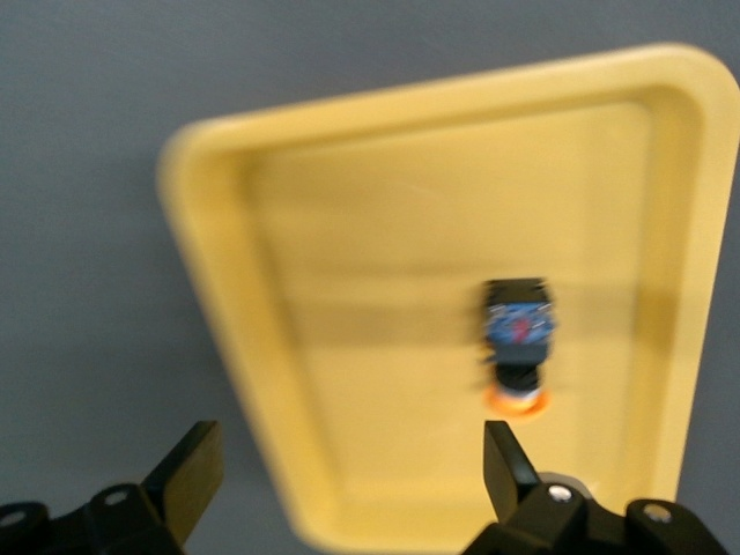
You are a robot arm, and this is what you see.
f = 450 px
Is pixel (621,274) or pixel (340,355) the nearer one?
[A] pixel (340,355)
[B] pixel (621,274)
B
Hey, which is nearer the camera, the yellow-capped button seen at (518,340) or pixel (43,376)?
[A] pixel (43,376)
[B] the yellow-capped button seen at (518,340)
B
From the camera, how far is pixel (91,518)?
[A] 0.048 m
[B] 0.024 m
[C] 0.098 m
C
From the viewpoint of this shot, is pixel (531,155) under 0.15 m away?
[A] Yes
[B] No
B
